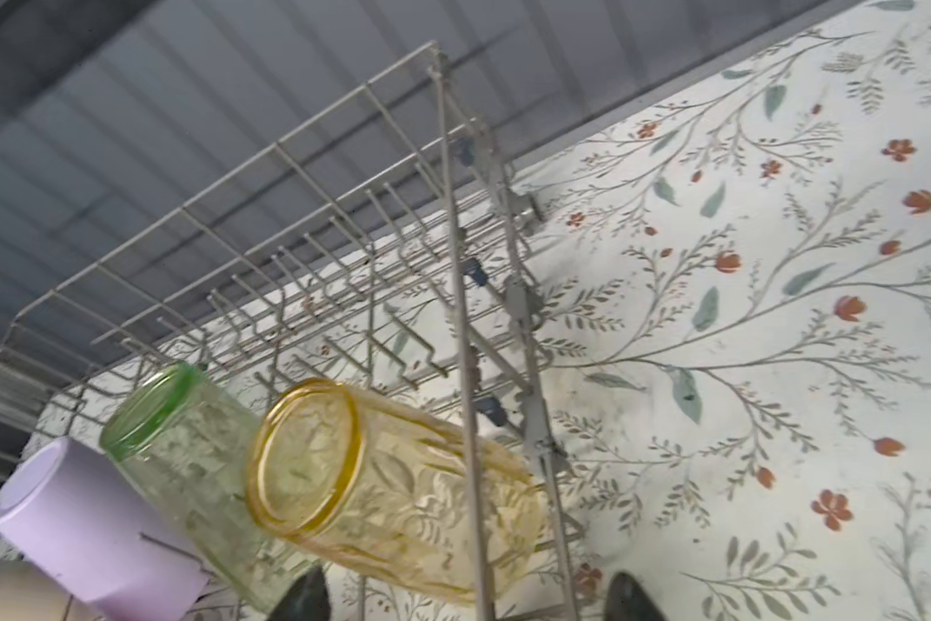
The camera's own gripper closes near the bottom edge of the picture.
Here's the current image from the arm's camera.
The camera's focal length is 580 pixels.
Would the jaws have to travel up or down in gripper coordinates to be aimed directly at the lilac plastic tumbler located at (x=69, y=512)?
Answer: down
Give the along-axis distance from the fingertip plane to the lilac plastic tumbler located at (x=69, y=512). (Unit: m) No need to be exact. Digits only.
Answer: 0.19
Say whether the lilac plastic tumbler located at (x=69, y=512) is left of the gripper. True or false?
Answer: true
